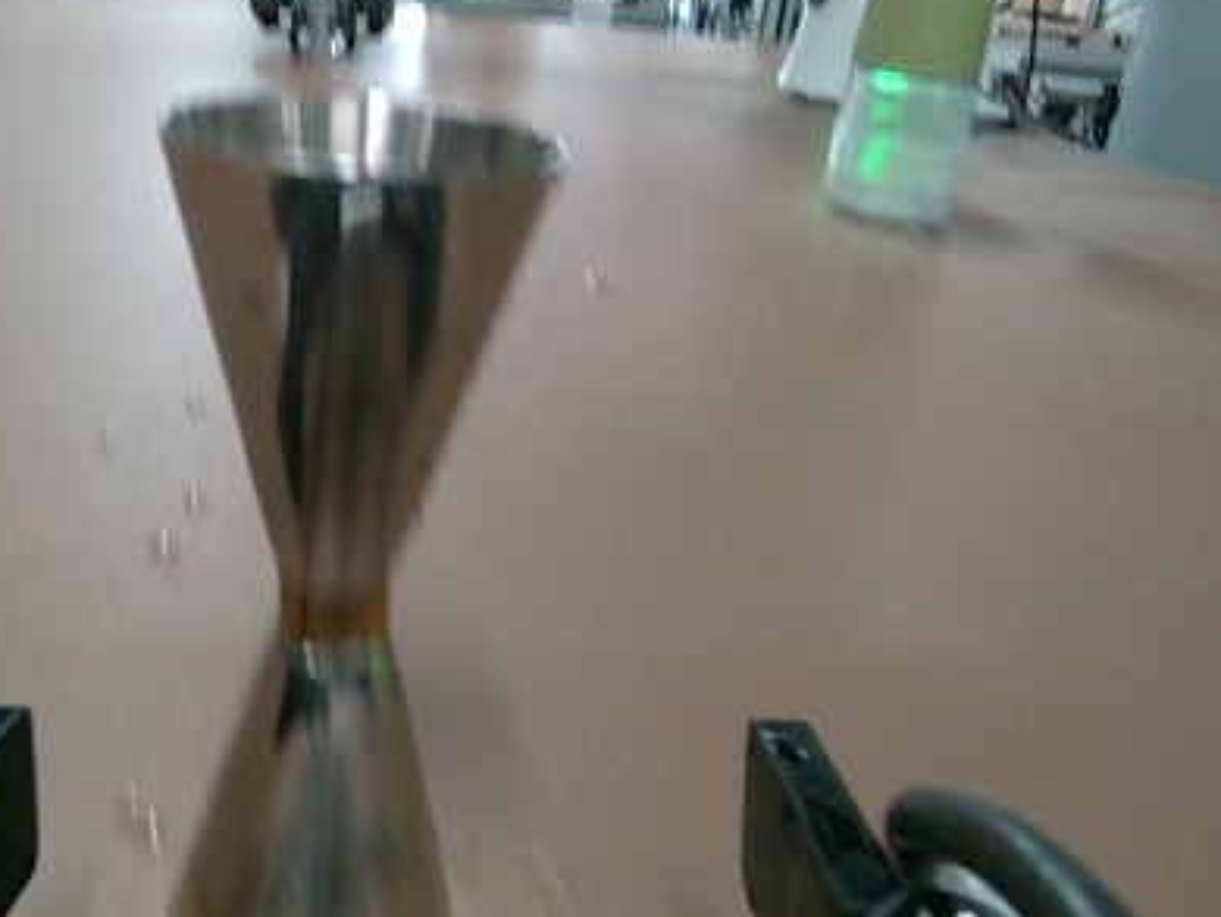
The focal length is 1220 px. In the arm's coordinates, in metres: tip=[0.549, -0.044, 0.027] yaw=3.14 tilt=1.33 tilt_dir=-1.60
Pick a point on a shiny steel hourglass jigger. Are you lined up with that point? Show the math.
Shiny steel hourglass jigger: at (352, 524)
Spot straight below the gripper: (390, 775)
Gap right in the picture ≈ -0.007 m
Gap up in the picture ≈ -0.006 m (measured parallel to the ground, though from here the point appears above the landing spot)
Picture right, in the arm's axes = (cos(yaw), sin(yaw)) = (cos(3.14), sin(3.14)) = (-1.000, 0.002)
Picture up, in the arm's axes = (-sin(yaw), cos(yaw)) = (-0.002, -1.000)
Move = gap right × picture right + gap up × picture up = -0.007 × (-1.000, 0.002) + (-0.006) × (-0.002, -1.000) = (0.007, 0.006) m
Goal = tip + move = (0.549, -0.044) + (0.007, 0.006) = (0.556, -0.038) m
Length of the move = √(0.007² + 0.006²) = 0.009 m
Lined up (within 0.02 m)? 0.009 < 0.02, so yes
